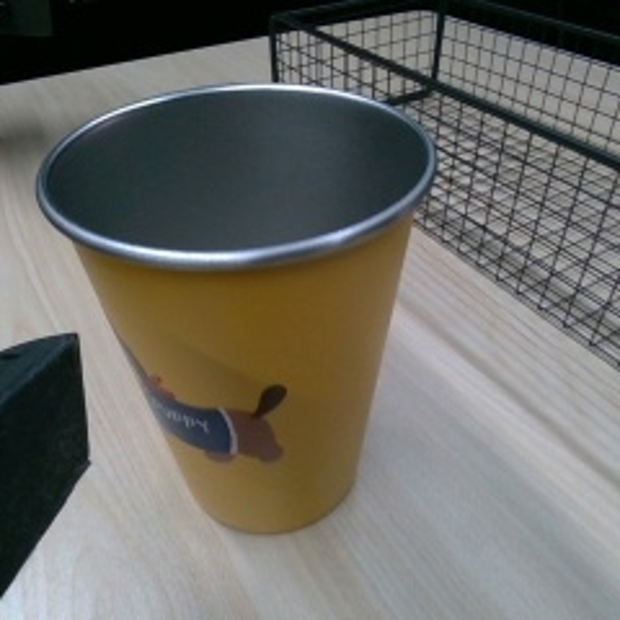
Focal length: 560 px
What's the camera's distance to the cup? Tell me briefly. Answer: Approximately 17cm.
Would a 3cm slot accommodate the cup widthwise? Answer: No.
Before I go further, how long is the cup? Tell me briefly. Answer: Somewhere around 10cm.
